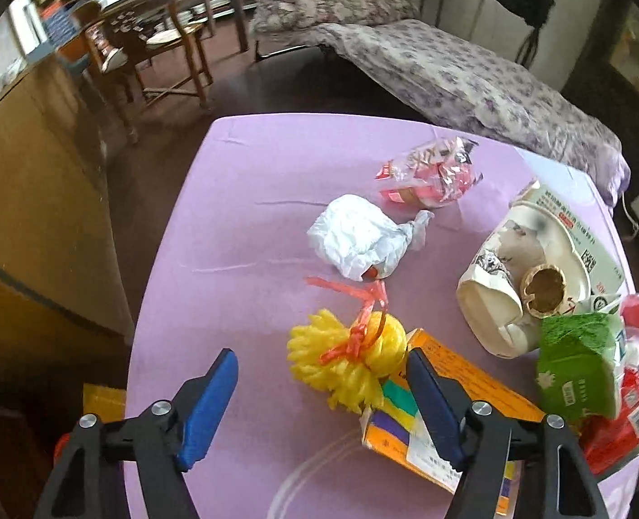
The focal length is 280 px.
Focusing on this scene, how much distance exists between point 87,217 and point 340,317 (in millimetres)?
863

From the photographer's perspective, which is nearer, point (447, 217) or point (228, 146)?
point (447, 217)

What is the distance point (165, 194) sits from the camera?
86.5 centimetres

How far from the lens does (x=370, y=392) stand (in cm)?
11.1

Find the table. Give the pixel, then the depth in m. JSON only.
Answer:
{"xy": [241, 225], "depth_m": 0.187}

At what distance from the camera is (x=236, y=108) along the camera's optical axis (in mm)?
1090

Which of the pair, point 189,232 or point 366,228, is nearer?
point 366,228

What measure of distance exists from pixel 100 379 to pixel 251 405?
0.736 metres

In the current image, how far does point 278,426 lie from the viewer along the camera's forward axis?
128 mm

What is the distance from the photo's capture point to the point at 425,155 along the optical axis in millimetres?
160

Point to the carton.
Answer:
[580, 371]

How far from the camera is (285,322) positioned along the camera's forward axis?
15.6 cm

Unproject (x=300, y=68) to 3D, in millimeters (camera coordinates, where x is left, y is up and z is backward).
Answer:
(108, 1046, -1259)

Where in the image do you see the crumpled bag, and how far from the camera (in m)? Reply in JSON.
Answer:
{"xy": [362, 237], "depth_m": 0.153}

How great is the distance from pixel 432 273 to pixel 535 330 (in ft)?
0.251

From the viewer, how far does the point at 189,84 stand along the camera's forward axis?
3.904ft

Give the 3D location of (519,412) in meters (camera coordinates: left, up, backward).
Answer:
(-0.104, -0.077, -0.100)

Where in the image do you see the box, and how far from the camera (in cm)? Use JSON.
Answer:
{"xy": [487, 383], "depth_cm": 11.5}

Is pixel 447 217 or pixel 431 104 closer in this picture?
pixel 447 217

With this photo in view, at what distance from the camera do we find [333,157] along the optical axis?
216mm

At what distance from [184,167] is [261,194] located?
35.95 inches
